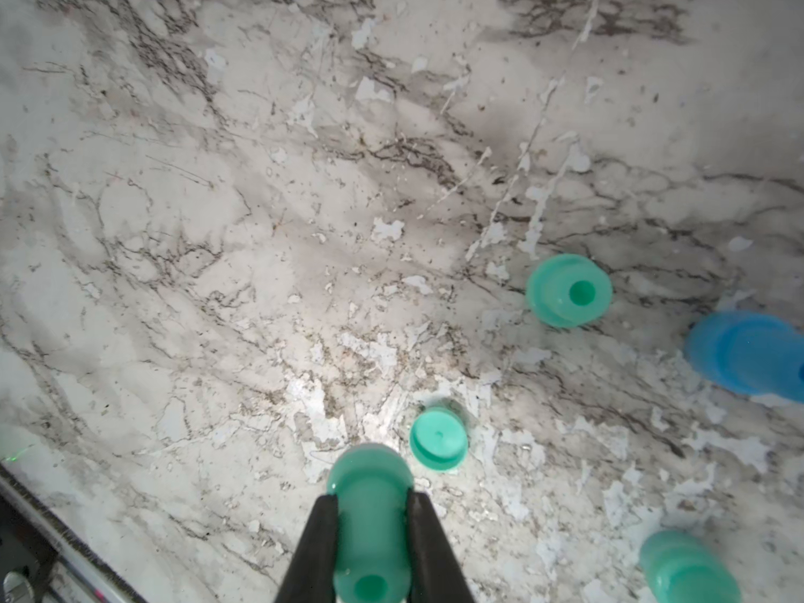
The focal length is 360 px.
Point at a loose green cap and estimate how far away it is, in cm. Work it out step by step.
Position in the image: (439, 439)
Edge pixels: (424, 465), (455, 412)
Apparent size = sqrt((455 - 424)^2 + (465 - 412)^2) = 61 px
True size ≈ 2.7 cm
Distance from the camera = focal length * true size / apparent size = 360 * 2.7 / 61 = 15.9 cm
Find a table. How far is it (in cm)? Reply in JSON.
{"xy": [125, 217], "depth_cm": 21.7}
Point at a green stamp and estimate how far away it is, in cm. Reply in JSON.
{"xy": [369, 477], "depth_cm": 9.4}
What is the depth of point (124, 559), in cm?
24.4
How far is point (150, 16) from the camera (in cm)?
19.9
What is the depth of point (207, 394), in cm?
20.9
